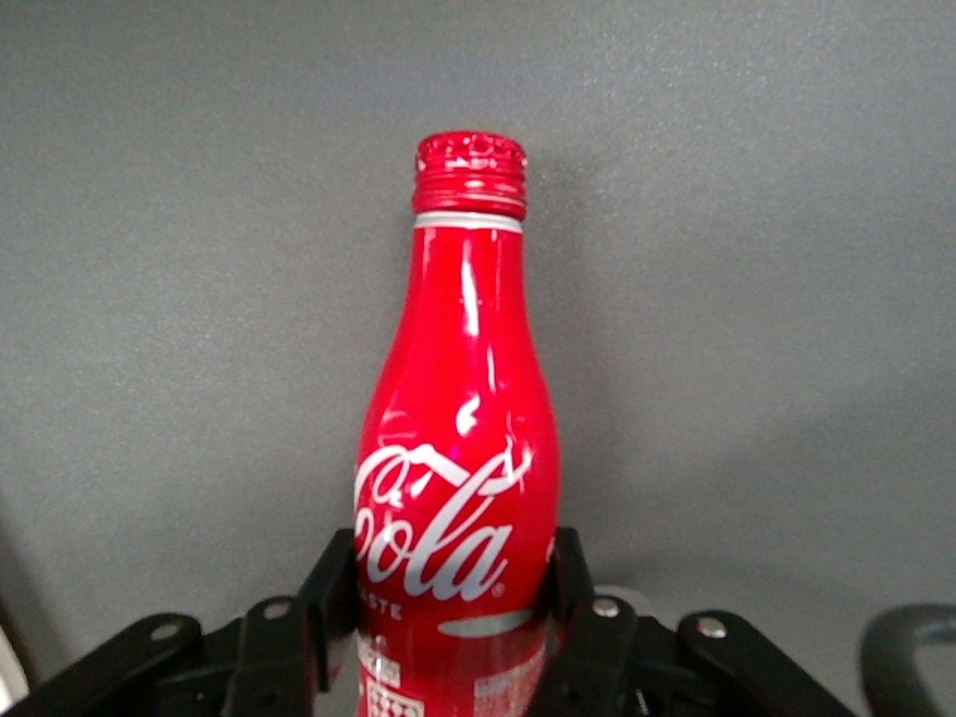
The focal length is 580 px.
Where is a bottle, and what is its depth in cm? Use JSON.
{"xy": [456, 474], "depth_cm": 12.3}
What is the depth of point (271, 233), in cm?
16.8
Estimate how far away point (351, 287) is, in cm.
16.8
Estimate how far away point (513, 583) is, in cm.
12.8
